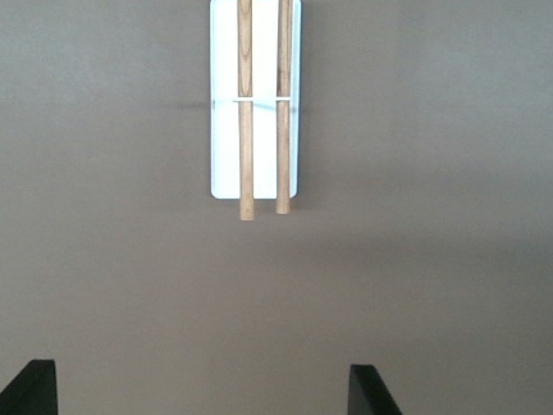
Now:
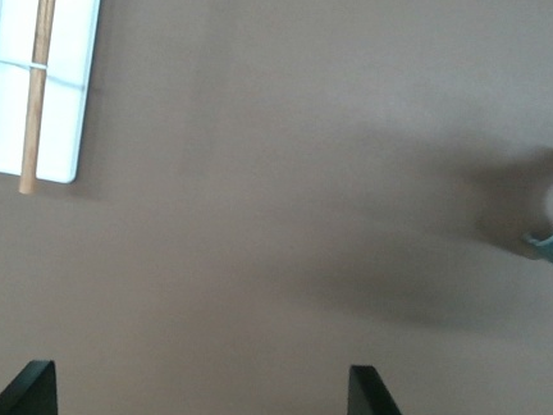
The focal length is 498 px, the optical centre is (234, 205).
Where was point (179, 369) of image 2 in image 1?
[408, 354]
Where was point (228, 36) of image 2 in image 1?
[419, 37]
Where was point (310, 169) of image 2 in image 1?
[511, 147]
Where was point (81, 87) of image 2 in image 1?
[292, 110]
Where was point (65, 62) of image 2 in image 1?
[276, 89]
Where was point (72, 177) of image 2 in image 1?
[295, 192]
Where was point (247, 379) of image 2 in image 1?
[473, 355]
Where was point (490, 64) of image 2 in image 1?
out of view
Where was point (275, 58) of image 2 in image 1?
[466, 48]
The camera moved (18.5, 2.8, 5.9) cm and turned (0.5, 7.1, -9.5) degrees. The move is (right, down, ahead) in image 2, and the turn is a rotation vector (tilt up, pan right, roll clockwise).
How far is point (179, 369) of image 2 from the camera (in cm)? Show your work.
In image 1: (408, 354)
Lens distortion: small
Corrected for the turn = (408, 354) rotated by (-0.5, -7.1, 9.5) degrees = (316, 375)
Parallax in x = 316 - 179 = 137 px
Pixels from centre = 316 - 234 = 82 px
Depth = (focal length × move right - pixels from centre × move ahead) / parallax = (498 × 18.5 - 82 × 5.9) / 137 = (9213 - 483.8) / 137 = 8729.2 / 137 = 63.7 cm
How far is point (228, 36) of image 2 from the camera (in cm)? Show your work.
In image 1: (419, 37)
Lens distortion: small
Corrected for the turn = (419, 37) rotated by (-0.5, -7.1, 9.5) degrees = (375, 75)
Parallax in x = 375 - 228 = 147 px
Pixels from centre = 375 - 234 = 141 px
Depth = (focal length × move right - pixels from centre × move ahead) / parallax = (498 × 18.5 - 141 × 5.9) / 147 = (9213 - 831.9) / 147 = 8381.1 / 147 = 57.0 cm
